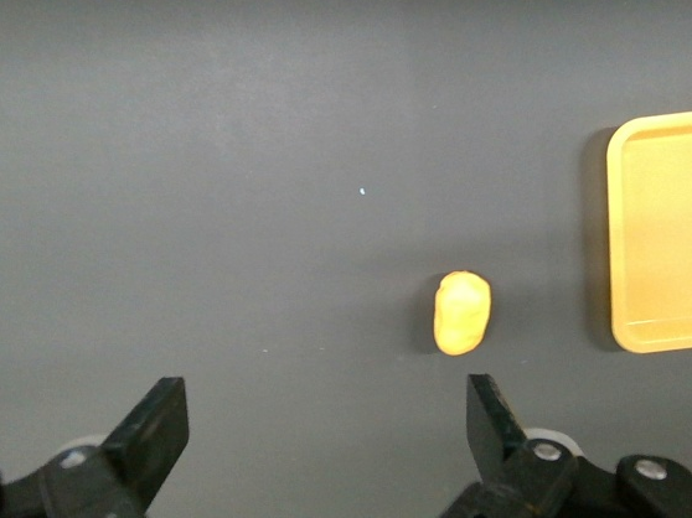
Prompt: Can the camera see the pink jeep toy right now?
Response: No

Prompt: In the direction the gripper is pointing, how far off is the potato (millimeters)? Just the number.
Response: 342

